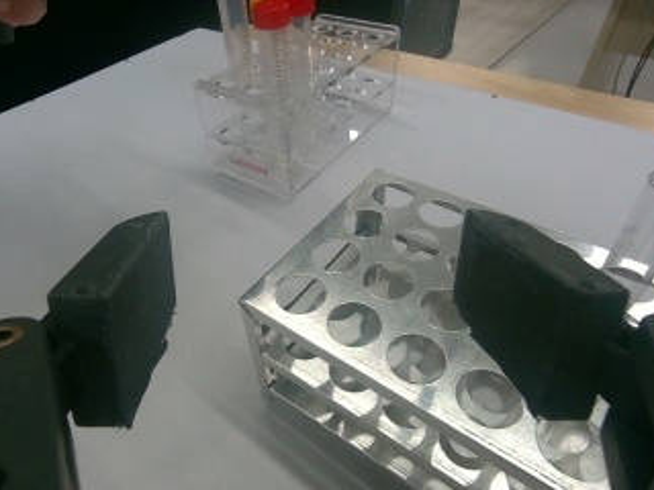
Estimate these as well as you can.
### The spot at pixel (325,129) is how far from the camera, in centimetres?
32.7 centimetres

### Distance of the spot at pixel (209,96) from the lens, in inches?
11.6 inches

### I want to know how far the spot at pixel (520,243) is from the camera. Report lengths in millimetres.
88 millimetres

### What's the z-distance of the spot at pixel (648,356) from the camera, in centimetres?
6.8 centimetres

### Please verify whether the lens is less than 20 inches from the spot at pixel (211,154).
yep

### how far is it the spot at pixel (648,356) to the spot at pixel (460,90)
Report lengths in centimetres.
41.1 centimetres

